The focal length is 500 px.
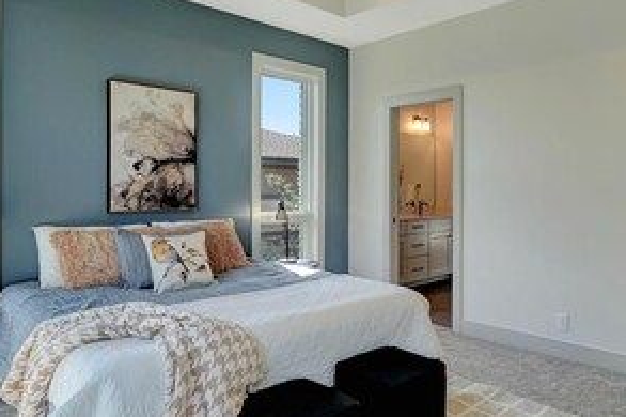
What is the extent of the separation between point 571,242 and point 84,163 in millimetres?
3597

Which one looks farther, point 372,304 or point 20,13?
point 20,13

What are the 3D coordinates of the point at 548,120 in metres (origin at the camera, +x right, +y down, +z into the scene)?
(1.85, -0.69, 3.58)

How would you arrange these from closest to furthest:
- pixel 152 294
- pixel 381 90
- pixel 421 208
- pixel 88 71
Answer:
1. pixel 152 294
2. pixel 88 71
3. pixel 381 90
4. pixel 421 208

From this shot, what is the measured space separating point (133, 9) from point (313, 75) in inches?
70.1

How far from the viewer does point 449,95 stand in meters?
4.32

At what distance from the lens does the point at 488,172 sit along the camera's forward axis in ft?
13.3

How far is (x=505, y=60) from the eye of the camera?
3.85 meters

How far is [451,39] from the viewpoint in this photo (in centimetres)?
427

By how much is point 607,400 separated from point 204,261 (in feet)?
8.82

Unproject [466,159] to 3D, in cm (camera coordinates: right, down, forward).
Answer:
(140, -44, 421)

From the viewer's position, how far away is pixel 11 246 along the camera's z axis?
11.9ft

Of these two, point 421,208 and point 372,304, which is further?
point 421,208

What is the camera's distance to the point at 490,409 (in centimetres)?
286

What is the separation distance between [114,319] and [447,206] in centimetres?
555

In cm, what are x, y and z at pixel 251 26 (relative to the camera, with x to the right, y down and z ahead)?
(-51, -169, 463)

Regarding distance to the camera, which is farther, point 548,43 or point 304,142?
point 304,142

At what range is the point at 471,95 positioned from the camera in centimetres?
413

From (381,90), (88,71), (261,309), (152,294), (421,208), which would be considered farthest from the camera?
(421,208)

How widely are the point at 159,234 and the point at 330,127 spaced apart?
230 cm

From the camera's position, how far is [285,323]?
2.40 metres

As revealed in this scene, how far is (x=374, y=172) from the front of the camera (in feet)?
16.8

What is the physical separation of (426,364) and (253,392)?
853 millimetres
